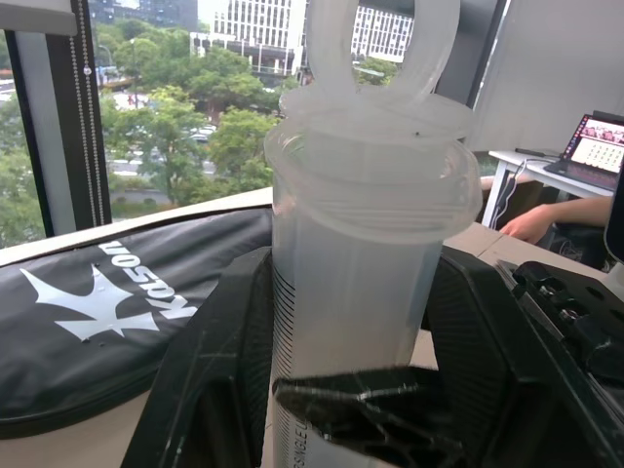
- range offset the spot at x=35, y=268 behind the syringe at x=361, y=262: 27.4 centimetres
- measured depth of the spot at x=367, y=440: 7.5 centimetres
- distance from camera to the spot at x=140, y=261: 37.7 centimetres
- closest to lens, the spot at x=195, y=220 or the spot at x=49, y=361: the spot at x=49, y=361
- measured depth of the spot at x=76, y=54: 57.9 centimetres
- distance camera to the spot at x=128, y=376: 27.4 centimetres
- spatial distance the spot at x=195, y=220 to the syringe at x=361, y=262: 45.2 centimetres
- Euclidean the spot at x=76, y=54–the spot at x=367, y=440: 70.3 centimetres
